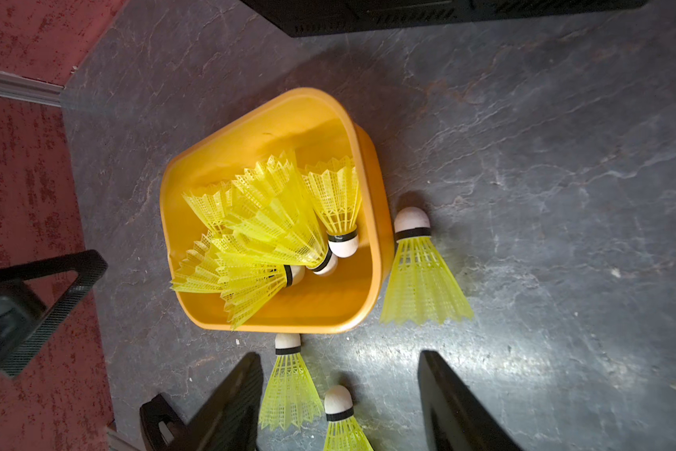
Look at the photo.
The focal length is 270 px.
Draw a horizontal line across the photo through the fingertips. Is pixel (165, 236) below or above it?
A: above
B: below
A
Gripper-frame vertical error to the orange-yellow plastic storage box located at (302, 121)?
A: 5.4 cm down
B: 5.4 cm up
B
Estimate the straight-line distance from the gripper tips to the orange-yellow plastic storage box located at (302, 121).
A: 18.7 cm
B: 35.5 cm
A
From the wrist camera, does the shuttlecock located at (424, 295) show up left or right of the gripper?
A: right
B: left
A
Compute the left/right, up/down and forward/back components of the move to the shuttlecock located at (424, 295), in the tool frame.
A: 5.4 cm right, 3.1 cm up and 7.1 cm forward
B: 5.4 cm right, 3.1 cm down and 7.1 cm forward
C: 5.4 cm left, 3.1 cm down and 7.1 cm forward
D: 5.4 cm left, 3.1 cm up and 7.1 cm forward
B
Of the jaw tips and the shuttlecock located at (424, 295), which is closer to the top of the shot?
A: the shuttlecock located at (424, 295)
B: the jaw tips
A
